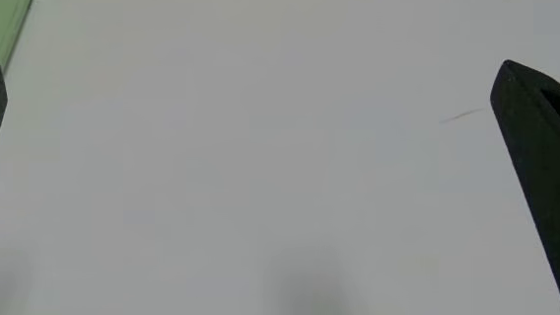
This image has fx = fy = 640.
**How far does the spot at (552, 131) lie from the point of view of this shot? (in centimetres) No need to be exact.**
About 10 cm from the camera.

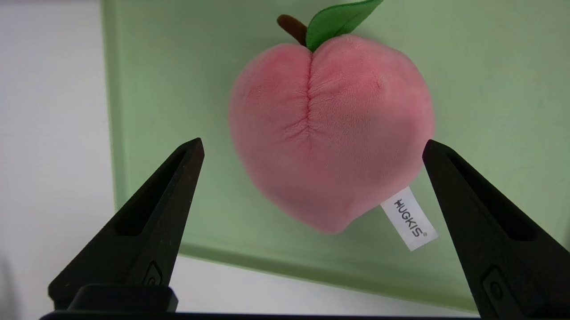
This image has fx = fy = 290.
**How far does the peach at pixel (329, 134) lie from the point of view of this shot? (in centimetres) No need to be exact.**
About 15 cm from the camera.

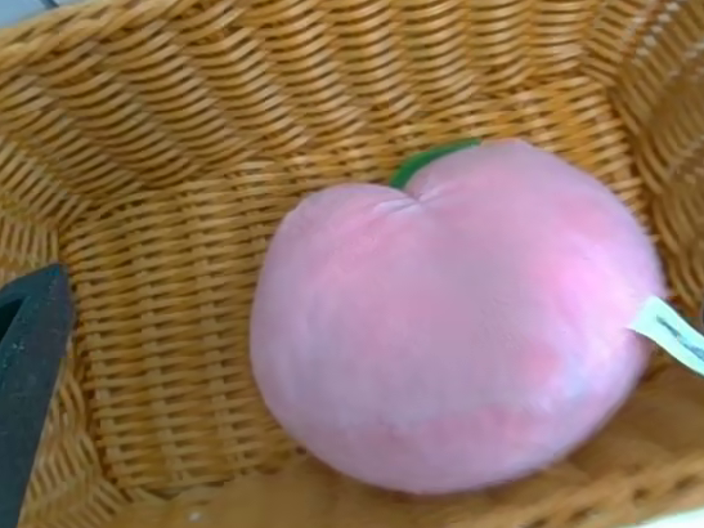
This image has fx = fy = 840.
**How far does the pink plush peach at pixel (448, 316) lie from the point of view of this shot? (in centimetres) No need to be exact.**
About 24 cm from the camera.

